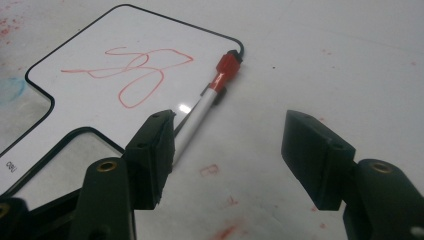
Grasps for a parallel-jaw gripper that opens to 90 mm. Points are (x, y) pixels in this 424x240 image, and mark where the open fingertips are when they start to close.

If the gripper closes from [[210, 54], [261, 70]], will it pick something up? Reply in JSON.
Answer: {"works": true}

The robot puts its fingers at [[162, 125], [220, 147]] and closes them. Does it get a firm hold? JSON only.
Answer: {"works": false, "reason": "slips"}

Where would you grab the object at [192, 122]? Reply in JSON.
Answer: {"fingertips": [[203, 71], [241, 88]]}

